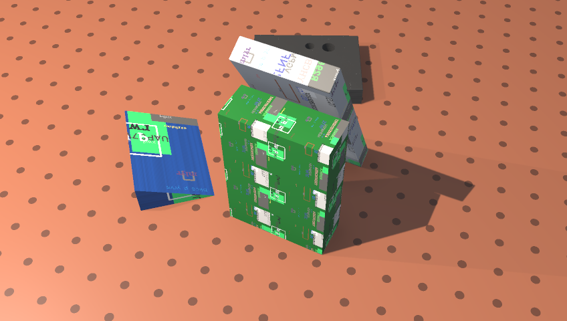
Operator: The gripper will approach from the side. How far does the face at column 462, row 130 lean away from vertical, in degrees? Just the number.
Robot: 90
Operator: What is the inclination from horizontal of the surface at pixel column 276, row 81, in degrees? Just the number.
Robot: 62
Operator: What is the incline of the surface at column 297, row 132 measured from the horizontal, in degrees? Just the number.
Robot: 0
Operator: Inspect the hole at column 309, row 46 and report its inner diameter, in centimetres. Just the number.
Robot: 1.2
